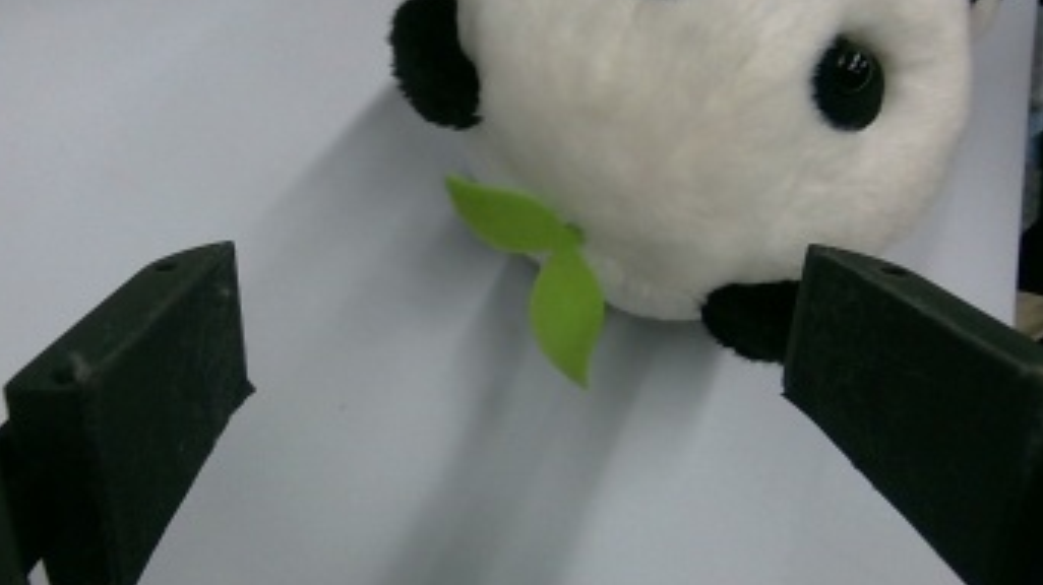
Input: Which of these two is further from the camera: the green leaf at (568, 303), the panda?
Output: The green leaf.
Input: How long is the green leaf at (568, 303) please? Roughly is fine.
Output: 0.03 m.
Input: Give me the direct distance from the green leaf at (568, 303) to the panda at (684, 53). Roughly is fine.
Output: 0.06 m.
